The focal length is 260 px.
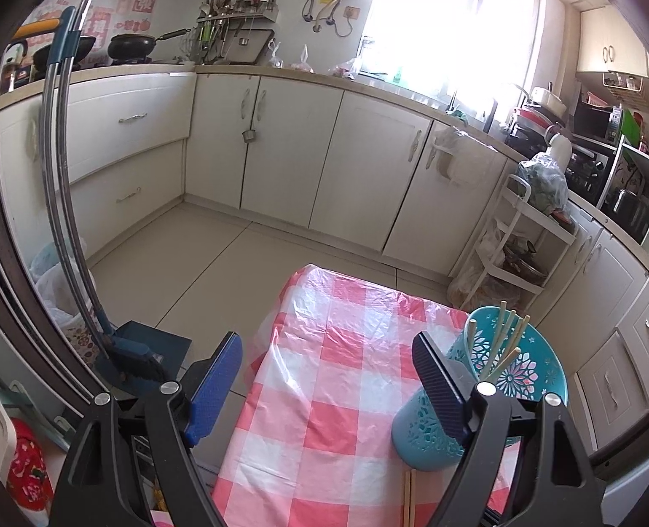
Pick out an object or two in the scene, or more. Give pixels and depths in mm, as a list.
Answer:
- white rack (517, 246): 932 mm

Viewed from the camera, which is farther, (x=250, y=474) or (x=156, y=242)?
(x=156, y=242)

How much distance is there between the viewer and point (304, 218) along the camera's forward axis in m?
1.225

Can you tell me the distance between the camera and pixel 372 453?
0.706 feet

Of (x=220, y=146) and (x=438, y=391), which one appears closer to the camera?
(x=438, y=391)

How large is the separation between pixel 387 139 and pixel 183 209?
42.78 inches

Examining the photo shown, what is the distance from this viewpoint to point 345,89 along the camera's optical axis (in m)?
0.857

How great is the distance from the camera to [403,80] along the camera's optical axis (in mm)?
1224

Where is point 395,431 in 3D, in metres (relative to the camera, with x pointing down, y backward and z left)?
(0.181, -0.230, -0.077)

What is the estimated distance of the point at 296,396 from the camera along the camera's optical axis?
0.252 meters

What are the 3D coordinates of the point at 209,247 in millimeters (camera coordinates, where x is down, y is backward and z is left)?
(-70, -1076, 511)

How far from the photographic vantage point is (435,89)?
1.211 meters

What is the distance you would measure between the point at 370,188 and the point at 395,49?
0.998 metres

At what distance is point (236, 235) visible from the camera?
1.190 metres

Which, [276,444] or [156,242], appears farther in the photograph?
[156,242]

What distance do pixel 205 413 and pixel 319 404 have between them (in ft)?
0.692

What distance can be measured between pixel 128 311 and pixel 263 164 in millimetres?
837

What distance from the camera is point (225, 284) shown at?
0.934 m
